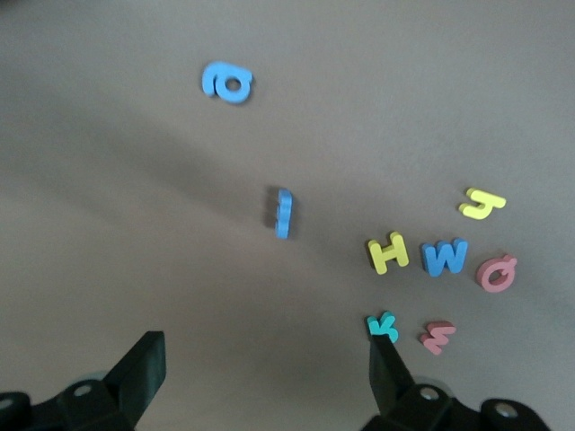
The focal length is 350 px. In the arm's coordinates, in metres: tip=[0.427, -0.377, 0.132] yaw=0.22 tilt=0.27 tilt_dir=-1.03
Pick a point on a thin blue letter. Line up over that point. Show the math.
Thin blue letter: at (283, 213)
Going straight down, the gripper lands at: (263, 237)
Error right in the picture ≈ 0.016 m
Error up in the picture ≈ 0.029 m
Picture right, in the arm's axes = (cos(yaw), sin(yaw)) = (cos(0.22), sin(0.22)) = (0.976, 0.218)
Picture up, in the arm's axes = (-sin(yaw), cos(yaw)) = (-0.218, 0.976)
Move = error right × picture right + error up × picture up = 0.016 × (0.976, 0.218) + 0.029 × (-0.218, 0.976) = (0.009, 0.032) m
Goal = tip + move = (0.427, -0.377) + (0.009, 0.032) = (0.436, -0.345) m
Length of the move = √(0.009² + 0.032²) = 0.033 m
Lined up before the move (within 0.02 m)? 0.033 ≥ 0.02, so no
